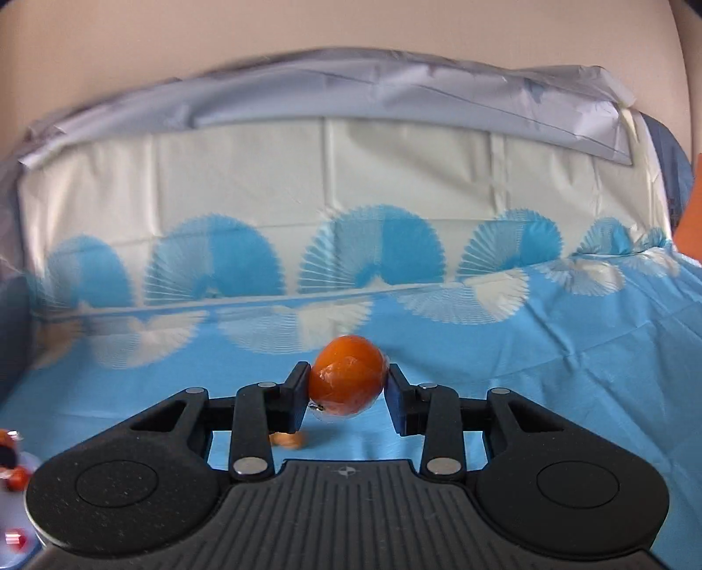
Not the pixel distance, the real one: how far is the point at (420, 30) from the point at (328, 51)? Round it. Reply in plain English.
The Euclidean distance from the point at (420, 30) to the point at (328, 51) measures 9 inches.
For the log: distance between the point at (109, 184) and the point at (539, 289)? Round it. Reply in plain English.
A straight line from the point at (109, 184) to the point at (539, 289) would be 32 inches long.
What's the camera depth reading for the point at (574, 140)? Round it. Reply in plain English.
In this image, the depth of the point at (574, 140) is roughly 21 inches.
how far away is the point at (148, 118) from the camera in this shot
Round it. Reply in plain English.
The distance from the camera to the point at (148, 118) is 17 inches.
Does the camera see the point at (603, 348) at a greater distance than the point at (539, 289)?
Nope.
